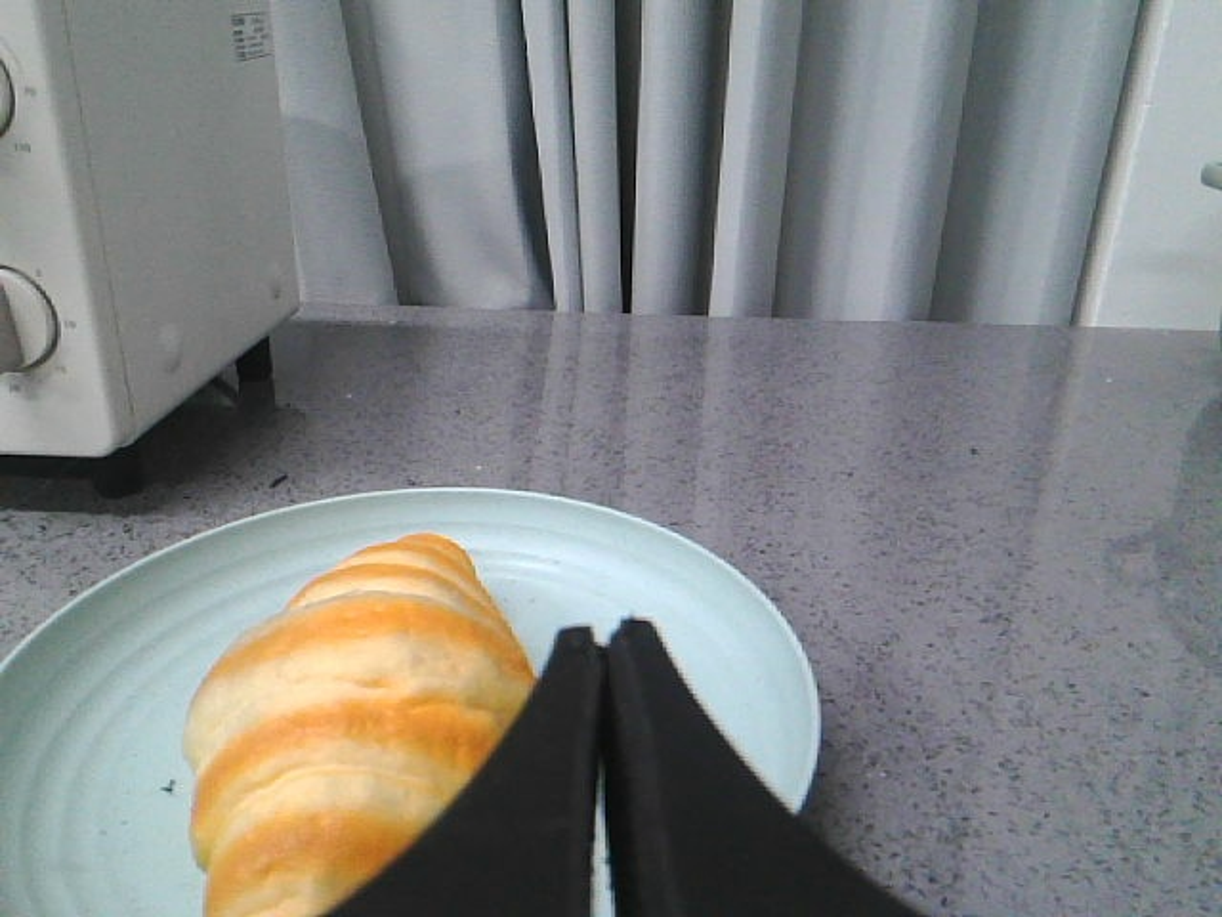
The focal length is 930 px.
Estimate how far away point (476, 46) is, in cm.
61.7
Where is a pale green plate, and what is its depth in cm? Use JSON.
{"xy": [707, 633], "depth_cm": 27.1}
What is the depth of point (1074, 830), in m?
0.226
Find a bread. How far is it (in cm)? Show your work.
Position in the image: (354, 717)
Edges: (194, 847), (495, 606)
Size in pixels = √((495 − 194)² + (847 − 606)²) = 386 px
Real size ≈ 8.6 cm
Depth = focal length × real size ÷ size in pixels = 930 × 8.6 ÷ 386 = 20.7 cm
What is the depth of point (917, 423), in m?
0.475
